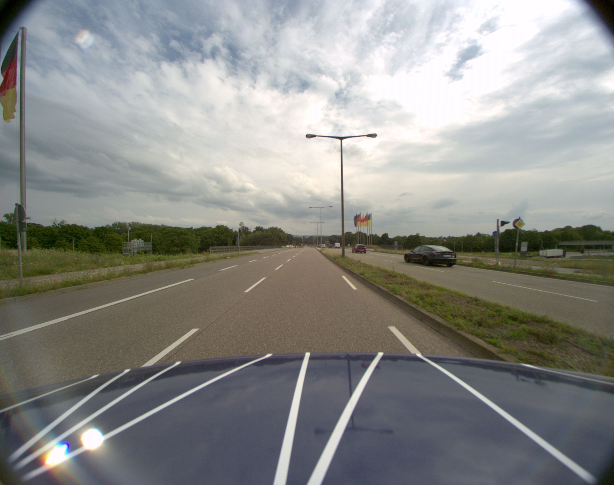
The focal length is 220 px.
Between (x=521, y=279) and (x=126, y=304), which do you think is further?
(x=521, y=279)

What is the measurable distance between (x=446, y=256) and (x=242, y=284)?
1175cm

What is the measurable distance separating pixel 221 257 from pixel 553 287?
22.7 meters

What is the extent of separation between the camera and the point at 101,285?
368 inches

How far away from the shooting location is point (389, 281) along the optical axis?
25.4 feet

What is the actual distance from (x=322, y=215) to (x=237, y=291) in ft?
150

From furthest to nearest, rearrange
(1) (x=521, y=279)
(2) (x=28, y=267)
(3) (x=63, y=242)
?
(3) (x=63, y=242), (2) (x=28, y=267), (1) (x=521, y=279)

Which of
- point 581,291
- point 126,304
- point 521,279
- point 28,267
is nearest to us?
point 126,304

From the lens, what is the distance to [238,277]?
11105 millimetres

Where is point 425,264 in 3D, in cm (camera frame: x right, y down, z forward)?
(829, 139, 1523)

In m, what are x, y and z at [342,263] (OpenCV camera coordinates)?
(2.22, 1.21, 13.91)

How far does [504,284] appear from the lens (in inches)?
341

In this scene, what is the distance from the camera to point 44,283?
946 cm

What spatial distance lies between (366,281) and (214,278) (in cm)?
746

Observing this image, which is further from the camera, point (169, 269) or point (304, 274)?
point (169, 269)

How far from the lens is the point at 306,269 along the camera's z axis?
13330 mm

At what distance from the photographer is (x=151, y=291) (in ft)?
27.1

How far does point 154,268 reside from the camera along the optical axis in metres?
12.9

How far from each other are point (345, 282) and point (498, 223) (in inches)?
592

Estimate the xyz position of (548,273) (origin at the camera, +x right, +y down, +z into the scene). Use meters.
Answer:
(11.55, 1.38, 10.38)

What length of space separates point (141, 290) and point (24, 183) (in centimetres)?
2061

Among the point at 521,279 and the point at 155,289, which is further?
the point at 521,279

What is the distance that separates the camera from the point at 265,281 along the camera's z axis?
962 cm
